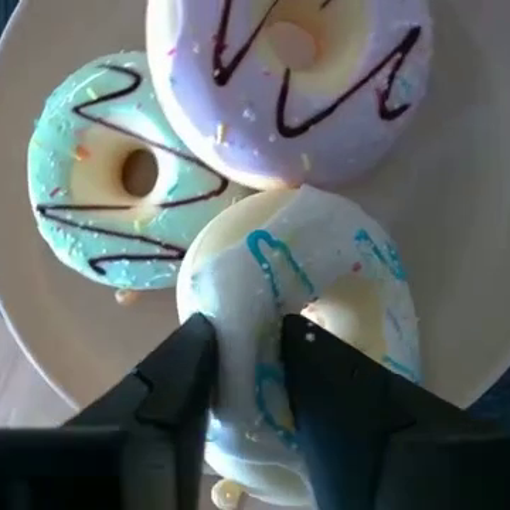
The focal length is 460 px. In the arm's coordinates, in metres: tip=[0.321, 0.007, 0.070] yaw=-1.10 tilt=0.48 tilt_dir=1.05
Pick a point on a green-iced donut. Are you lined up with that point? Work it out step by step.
Green-iced donut: at (119, 179)
Going straight down, the gripper lands at: (255, 339)
Gap right in the image ≈ -0.050 m
Gap up in the image ≈ 0.048 m
Image right, in the arm's axes = (cos(yaw), sin(yaw)) = (cos(-1.10), sin(-1.10)) = (0.454, -0.891)
Image up, in the arm's axes = (-sin(yaw), cos(yaw)) = (0.891, 0.454)
Move = gap right · image right + gap up · image up = -0.050 · (0.454, -0.891) + 0.048 · (0.891, 0.454) = (0.020, 0.066) m
New position = tip + move = (0.321, 0.007) + (0.020, 0.066) = (0.341, 0.073) m
Distance to move = √(0.020² + 0.066²) = 0.069 m
Lined up (within 0.02 m)? 0.069 ≥ 0.02, so no
